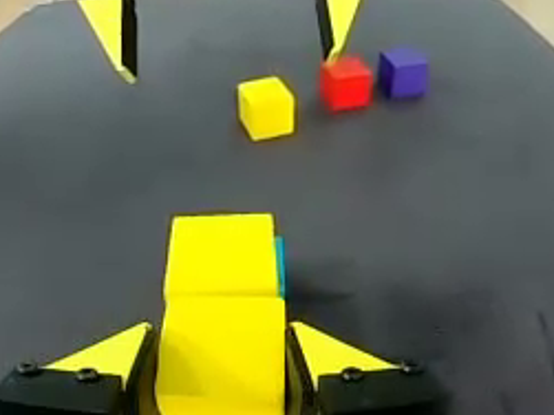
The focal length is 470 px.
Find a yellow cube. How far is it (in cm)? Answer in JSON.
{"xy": [263, 100], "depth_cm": 31.1}
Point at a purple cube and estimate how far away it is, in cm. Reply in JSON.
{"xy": [402, 65], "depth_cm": 33.8}
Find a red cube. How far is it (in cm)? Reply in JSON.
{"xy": [347, 82], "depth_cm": 33.3}
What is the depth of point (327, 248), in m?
0.24
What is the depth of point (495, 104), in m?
0.34
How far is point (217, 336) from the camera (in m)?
0.10
